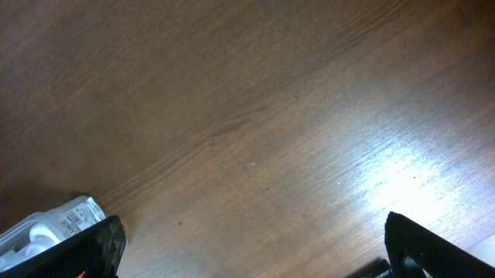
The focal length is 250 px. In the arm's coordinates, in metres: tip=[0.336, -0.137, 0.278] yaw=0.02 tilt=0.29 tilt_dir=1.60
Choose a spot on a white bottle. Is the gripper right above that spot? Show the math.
White bottle: pixel (49, 227)
Spot straight below the gripper: (246, 134)
Offset right in the picture ≈ -0.240 m
Offset up in the picture ≈ -0.104 m
Picture right, in the arm's axes = (cos(yaw), sin(yaw)) = (cos(0.02), sin(0.02)) = (1.000, 0.020)
Picture up, in the arm's axes = (-sin(yaw), cos(yaw)) = (-0.020, 1.000)
Move = offset right · picture right + offset up · picture up = -0.240 · (1.000, 0.020) + (-0.104) · (-0.020, 1.000) = (-0.238, -0.109) m
Target = tip + move = (0.336, -0.137) + (-0.238, -0.109) = (0.098, -0.246) m
Distance to move = √((-0.238)² + (-0.109)²) = 0.262 m
Lined up (within 0.02 m)? 0.262 ≥ 0.02, so no
